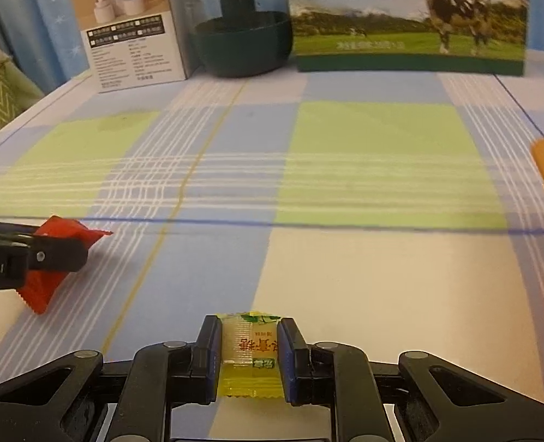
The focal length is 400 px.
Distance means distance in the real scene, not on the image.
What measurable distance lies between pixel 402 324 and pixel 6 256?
17.4 centimetres

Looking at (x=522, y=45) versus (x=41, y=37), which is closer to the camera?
(x=522, y=45)

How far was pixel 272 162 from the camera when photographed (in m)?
0.305

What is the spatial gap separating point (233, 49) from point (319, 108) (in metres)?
0.141

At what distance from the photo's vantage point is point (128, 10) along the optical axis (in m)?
0.431

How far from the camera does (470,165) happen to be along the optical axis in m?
0.273

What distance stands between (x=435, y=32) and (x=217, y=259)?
345mm

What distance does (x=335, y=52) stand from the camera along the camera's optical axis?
42.7cm

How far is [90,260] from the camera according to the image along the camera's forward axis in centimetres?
24.9

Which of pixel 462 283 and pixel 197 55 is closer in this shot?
pixel 462 283

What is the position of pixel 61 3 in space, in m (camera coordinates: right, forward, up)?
(-0.595, 0.950, 0.635)

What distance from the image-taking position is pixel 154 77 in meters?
0.485

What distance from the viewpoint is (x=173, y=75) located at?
0.481 m

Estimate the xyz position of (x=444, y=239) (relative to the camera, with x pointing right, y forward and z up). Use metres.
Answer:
(0.100, 0.224, -0.010)

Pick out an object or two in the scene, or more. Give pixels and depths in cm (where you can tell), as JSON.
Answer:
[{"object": "red packet", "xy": [45, 287]}, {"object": "small yellow candy packet", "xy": [251, 358], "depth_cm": 12.3}]

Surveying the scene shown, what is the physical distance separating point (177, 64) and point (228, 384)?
438 mm

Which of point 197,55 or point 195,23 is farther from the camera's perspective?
point 197,55

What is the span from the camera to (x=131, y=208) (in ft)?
0.937
